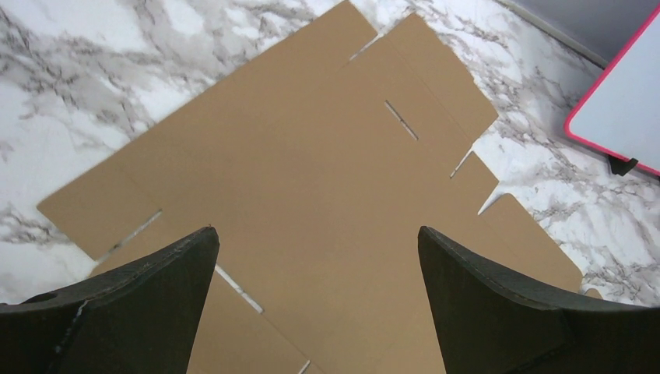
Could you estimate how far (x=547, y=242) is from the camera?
45.4 centimetres

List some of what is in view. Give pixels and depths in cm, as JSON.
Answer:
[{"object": "paper box", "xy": [311, 179], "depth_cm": 33.8}, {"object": "whiteboard", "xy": [623, 102], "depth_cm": 46.8}]

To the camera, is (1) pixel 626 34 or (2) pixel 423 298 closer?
(2) pixel 423 298

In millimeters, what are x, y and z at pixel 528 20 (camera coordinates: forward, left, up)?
(550, -322, 281)

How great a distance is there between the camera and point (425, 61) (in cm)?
43.4

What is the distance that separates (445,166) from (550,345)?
1.208 ft

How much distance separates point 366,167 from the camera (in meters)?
0.37

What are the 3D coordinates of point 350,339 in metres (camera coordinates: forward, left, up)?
(0.319, -0.017, -0.140)

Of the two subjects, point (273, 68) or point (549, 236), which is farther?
point (549, 236)

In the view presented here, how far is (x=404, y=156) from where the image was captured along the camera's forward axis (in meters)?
0.39

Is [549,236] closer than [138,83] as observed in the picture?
No

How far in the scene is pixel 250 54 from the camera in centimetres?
34.0

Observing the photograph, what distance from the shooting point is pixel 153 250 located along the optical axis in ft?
0.89

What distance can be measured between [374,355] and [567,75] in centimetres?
55.0

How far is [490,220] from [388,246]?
0.508 ft

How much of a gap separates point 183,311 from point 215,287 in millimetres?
181

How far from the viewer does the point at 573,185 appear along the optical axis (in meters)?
0.50

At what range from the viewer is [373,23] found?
16.30 inches
